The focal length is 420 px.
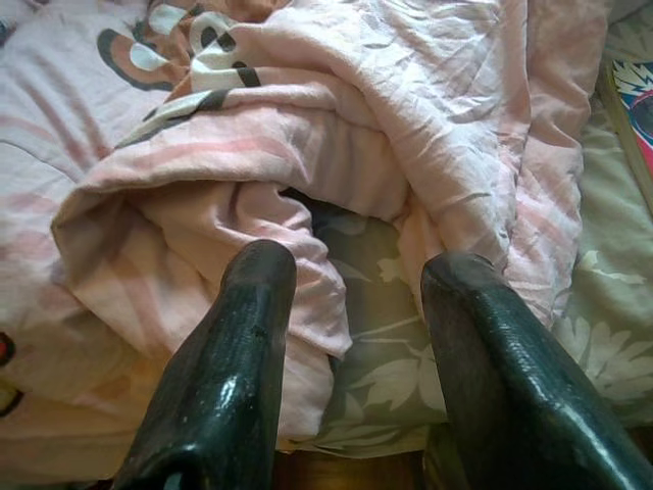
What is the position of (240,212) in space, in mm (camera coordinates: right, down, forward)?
(-44, -16, 213)

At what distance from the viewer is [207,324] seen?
6.7 centimetres

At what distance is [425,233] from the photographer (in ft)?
0.818

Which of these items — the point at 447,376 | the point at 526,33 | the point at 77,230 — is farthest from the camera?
the point at 526,33

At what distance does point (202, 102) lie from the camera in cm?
22.3

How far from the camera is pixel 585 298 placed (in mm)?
260

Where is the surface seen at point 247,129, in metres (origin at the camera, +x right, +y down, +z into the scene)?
(-0.042, -0.061, 0.218)

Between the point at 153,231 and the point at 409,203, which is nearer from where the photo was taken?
the point at 153,231

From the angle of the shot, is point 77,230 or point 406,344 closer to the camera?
point 77,230

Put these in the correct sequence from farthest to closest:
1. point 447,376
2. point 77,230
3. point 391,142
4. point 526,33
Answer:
point 526,33, point 391,142, point 77,230, point 447,376

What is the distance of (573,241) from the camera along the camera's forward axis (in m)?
0.255

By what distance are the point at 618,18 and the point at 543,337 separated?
0.387 meters

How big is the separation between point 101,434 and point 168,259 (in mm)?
107

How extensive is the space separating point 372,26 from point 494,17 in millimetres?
91

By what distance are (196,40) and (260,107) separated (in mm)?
201

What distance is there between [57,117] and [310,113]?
0.176 meters

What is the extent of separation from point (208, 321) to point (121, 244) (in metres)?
0.166

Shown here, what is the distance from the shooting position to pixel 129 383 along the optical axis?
0.214 metres

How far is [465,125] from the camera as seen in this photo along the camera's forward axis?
0.867ft

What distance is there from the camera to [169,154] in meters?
0.203

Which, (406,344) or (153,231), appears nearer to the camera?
(153,231)

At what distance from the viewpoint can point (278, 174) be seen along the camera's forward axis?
0.217m

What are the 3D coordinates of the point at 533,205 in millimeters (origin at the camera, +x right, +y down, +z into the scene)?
(133, -25, 261)
